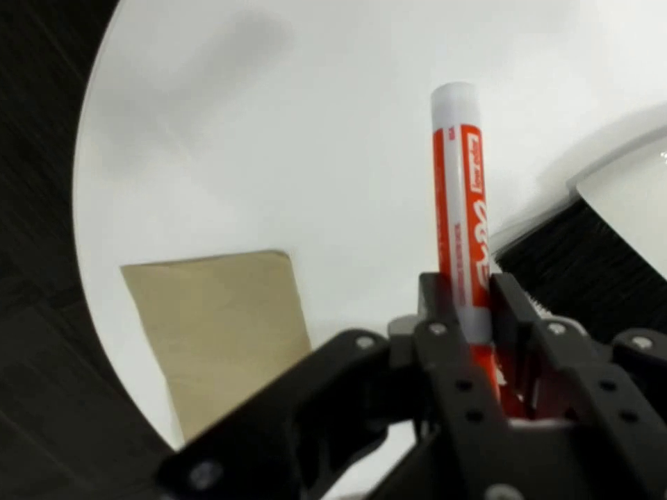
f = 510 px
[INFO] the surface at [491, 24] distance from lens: 25 cm
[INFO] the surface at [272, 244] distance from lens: 32 cm
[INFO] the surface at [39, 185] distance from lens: 109 cm
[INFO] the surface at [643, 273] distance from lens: 29 cm
